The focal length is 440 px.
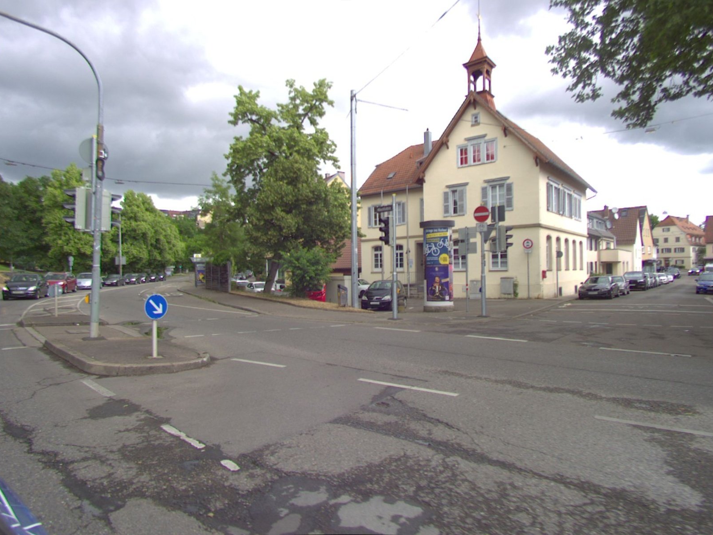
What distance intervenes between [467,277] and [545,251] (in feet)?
16.7

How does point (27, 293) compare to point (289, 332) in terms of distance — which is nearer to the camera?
point (289, 332)

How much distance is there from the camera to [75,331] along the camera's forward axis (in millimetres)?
11617

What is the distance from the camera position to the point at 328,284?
2209 cm

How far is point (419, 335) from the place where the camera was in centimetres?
1124

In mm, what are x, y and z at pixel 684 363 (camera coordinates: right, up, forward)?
(5602, -1593, 7711)

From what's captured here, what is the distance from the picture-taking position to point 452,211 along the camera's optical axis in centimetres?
3058

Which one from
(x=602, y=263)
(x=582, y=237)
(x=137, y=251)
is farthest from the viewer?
(x=137, y=251)

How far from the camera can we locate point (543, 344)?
9.68 meters

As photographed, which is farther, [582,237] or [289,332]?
[582,237]

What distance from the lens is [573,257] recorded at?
3405 cm

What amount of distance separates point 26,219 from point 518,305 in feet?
251

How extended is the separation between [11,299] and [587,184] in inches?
1550

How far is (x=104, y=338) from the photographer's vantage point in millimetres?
10059

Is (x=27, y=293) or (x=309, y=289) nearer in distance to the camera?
(x=309, y=289)

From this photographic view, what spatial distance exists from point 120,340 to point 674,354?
11208 millimetres

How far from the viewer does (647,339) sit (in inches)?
421

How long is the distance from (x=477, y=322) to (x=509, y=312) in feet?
16.0

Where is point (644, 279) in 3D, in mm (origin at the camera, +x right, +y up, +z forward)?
(24844, -989, 38888)

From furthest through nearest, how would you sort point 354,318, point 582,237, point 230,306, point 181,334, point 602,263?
1. point 602,263
2. point 582,237
3. point 230,306
4. point 354,318
5. point 181,334

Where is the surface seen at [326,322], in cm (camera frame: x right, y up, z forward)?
(-96, -170, 1427)

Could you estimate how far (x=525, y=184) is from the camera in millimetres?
27386

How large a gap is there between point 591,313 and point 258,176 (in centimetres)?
2046
